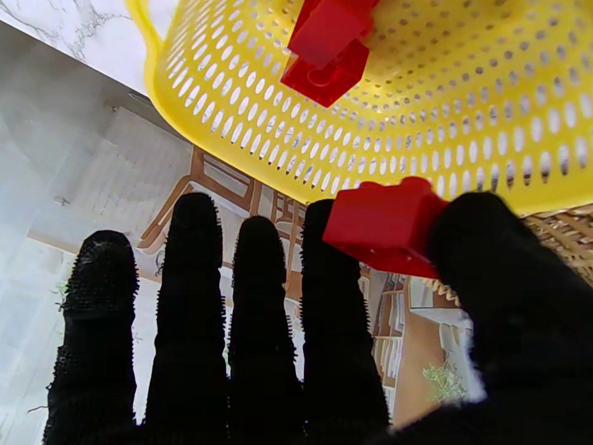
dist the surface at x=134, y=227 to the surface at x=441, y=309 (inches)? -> 36.5 inches
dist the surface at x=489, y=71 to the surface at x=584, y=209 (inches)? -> 4.0 inches
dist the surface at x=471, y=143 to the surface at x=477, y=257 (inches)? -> 5.3 inches
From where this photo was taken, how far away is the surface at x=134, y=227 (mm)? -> 496 millimeters
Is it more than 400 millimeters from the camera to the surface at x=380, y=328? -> Yes
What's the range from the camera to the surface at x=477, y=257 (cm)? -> 6.6 centimeters
